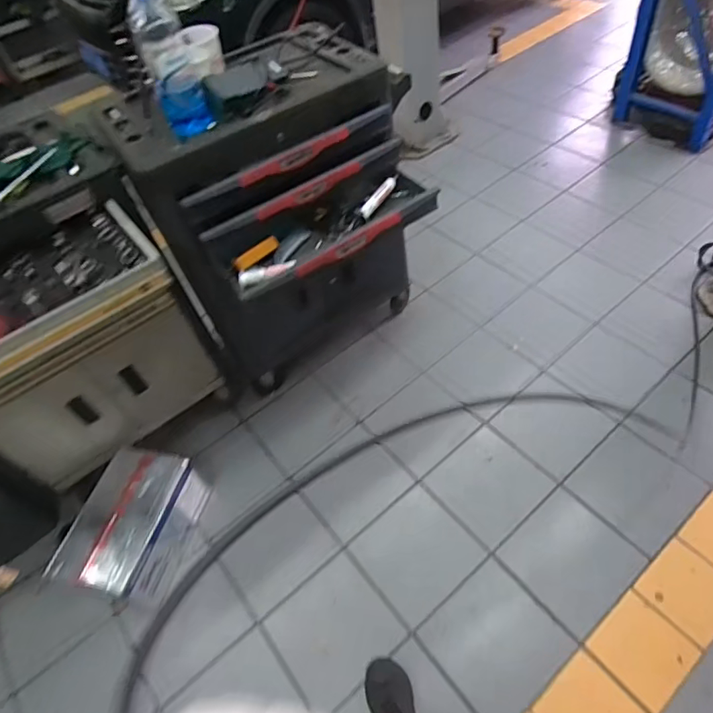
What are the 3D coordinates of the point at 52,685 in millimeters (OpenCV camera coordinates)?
(-830, 900, 1436)

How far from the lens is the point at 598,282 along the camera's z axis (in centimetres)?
210.0

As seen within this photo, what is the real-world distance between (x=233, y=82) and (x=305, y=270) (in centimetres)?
49.0

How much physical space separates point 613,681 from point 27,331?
1548 mm

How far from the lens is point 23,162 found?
4.007 ft

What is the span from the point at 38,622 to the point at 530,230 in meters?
2.339

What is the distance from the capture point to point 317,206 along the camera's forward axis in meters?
1.450

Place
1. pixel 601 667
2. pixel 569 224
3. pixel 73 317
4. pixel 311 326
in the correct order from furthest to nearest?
pixel 569 224 → pixel 311 326 → pixel 601 667 → pixel 73 317

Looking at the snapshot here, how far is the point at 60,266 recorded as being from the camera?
1116mm

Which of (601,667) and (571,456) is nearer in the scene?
(601,667)

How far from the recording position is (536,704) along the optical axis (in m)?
1.237

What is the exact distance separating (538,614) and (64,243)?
1496 millimetres

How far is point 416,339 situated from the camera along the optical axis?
1.996m

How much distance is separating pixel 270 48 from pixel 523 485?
1.485 metres

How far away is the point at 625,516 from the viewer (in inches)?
57.47

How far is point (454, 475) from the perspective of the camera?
1616 millimetres

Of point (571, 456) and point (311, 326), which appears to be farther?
point (311, 326)

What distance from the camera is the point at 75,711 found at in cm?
139.4

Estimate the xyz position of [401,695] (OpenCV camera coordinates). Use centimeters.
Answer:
(10.7, 80.7, 120.8)

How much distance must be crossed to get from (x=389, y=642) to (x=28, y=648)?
103.4 centimetres

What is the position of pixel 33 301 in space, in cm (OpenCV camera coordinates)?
(-65.4, -11.1, 105.8)

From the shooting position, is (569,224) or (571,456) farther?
(569,224)

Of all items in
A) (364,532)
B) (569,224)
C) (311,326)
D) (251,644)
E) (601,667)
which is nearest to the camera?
(601,667)
